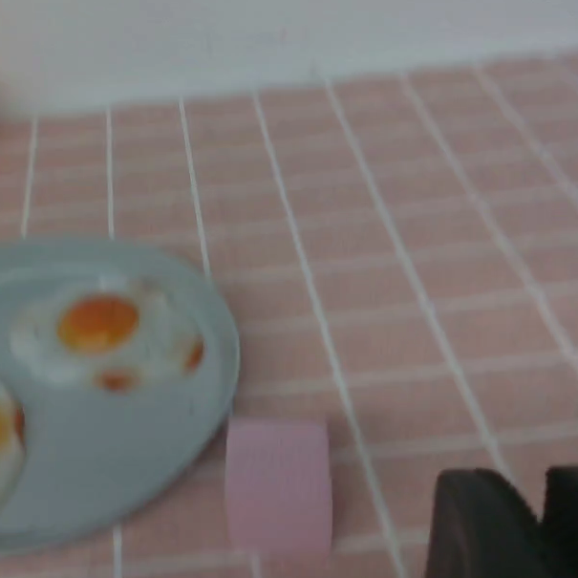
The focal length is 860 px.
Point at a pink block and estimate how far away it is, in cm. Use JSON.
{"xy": [280, 491], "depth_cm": 27.9}
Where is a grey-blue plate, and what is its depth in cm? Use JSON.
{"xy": [114, 445], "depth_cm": 34.4}
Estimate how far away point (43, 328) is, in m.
0.394
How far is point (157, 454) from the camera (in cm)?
33.8
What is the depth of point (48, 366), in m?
0.376
